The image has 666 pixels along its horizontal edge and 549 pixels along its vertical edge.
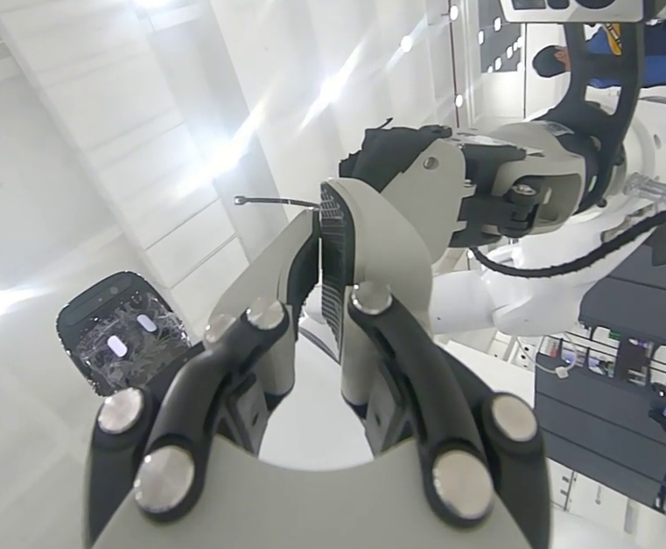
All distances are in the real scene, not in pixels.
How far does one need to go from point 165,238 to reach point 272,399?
13.896ft

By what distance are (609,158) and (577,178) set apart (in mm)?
32

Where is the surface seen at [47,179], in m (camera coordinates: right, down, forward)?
(-2.471, -0.833, 3.162)

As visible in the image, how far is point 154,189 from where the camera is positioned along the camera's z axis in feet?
12.05

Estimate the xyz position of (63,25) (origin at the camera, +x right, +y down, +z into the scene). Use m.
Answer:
(-2.162, -1.989, 2.713)

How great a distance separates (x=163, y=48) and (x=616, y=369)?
18.860 ft

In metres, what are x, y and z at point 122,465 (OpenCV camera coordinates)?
(-0.034, 0.030, 0.068)

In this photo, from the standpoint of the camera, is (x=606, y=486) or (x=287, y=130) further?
(x=606, y=486)

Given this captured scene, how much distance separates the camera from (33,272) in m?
3.35

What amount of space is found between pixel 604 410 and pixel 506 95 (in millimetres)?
4867

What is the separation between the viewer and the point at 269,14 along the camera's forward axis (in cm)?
388.6

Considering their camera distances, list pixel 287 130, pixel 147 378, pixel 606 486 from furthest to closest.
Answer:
pixel 606 486
pixel 287 130
pixel 147 378

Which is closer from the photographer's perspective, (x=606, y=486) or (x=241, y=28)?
(x=241, y=28)

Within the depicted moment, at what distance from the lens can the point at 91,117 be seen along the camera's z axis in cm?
309.2

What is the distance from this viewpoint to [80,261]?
3522 mm

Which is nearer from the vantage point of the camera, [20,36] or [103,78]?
[20,36]

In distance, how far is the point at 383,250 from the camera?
0.10m

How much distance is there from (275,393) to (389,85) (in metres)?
6.18

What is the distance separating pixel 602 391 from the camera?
4.64 metres

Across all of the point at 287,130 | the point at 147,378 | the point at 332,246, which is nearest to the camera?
the point at 332,246

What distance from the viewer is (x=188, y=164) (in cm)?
382.1

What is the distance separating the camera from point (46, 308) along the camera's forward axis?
3429 millimetres

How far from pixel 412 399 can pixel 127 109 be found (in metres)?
3.99
